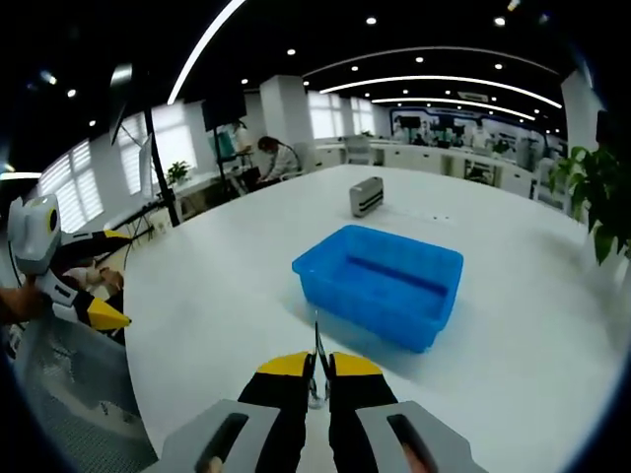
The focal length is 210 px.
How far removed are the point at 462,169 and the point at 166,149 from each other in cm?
608.5

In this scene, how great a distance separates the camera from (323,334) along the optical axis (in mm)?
204

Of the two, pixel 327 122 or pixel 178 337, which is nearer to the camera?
pixel 178 337

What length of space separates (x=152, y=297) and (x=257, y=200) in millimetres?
485

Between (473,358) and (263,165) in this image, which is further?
(263,165)

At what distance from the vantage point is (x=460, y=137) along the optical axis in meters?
3.580

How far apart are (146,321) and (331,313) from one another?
0.283 meters

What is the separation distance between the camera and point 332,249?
0.277 m

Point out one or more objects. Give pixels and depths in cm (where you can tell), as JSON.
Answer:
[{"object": "blue container", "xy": [380, 280], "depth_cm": 26.1}, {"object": "tweezers", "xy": [316, 340]}]

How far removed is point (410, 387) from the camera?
0.138 m

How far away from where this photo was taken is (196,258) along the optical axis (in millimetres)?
377

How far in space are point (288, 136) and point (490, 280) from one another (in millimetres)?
4308

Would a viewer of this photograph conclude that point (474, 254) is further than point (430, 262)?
Yes

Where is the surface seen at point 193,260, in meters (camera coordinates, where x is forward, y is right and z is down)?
(0.371, -0.253, 0.017)

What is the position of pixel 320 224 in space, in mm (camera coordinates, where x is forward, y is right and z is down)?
(438, 6, -59)

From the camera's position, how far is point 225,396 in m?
0.145

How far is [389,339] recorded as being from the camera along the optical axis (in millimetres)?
182

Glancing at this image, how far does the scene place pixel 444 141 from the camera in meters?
3.873
